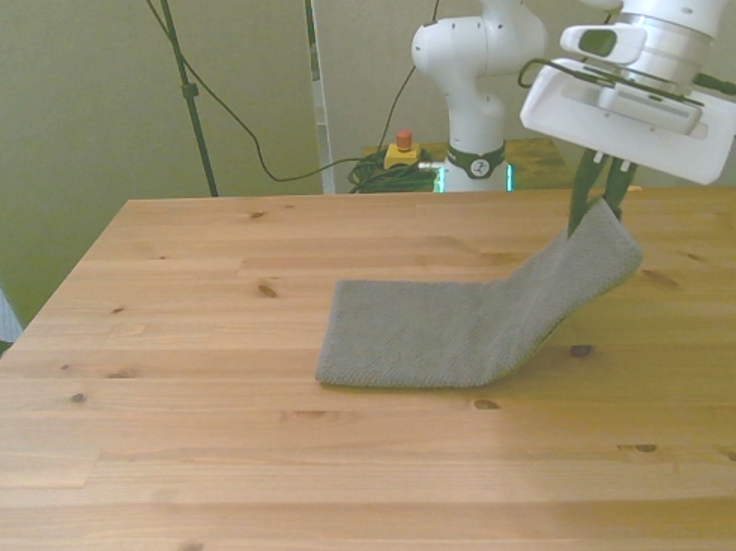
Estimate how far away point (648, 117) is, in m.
0.557
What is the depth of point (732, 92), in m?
0.548
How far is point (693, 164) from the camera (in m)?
0.561
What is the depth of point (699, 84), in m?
0.554
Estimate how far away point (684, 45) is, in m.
0.512
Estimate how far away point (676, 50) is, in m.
0.513
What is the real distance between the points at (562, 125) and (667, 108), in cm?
9.6
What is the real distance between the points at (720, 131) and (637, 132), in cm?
7.2
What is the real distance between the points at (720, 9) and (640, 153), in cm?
13.8
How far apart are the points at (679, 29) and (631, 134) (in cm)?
10.0
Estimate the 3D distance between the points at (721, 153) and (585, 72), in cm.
14.9
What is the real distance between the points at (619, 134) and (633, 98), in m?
0.035
